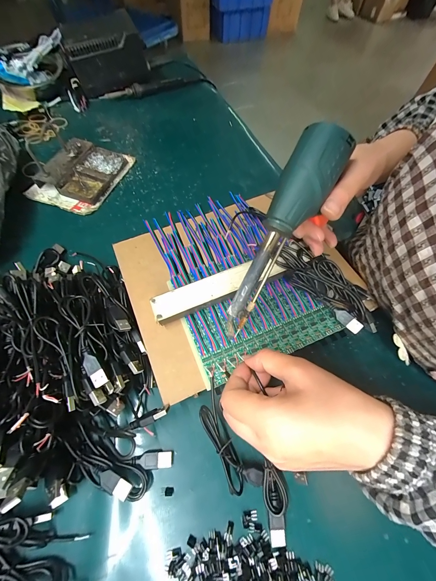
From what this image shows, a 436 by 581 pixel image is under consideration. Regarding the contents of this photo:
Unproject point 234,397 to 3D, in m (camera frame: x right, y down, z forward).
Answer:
(0.013, 0.084, 0.187)

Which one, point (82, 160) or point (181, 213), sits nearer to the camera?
point (181, 213)

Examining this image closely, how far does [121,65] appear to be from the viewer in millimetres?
482

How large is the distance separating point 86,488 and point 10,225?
1.199 ft

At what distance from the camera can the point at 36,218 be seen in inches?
14.52

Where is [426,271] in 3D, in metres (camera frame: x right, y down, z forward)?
(0.161, -0.015, 0.183)

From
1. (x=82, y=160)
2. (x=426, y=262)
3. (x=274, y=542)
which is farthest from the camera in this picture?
(x=82, y=160)

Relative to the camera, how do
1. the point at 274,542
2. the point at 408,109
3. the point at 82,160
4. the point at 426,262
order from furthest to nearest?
the point at 82,160 > the point at 408,109 > the point at 274,542 > the point at 426,262

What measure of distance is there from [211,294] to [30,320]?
6.76 inches

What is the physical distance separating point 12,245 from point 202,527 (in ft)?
1.377

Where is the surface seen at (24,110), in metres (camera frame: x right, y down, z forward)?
(-0.364, -0.338, 0.448)

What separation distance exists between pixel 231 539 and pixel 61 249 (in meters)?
0.380

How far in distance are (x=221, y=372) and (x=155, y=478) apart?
0.116m

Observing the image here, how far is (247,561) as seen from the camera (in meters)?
0.199

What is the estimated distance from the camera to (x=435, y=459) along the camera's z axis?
15.0 centimetres

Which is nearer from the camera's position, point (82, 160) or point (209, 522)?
point (209, 522)

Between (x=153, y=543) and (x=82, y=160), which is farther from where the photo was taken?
(x=82, y=160)

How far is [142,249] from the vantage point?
0.994ft

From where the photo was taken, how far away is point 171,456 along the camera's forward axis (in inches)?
9.05

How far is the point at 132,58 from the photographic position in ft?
1.602

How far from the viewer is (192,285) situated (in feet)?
0.840

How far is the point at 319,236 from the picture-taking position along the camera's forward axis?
23.1 centimetres

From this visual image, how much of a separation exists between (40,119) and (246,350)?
1.924 feet
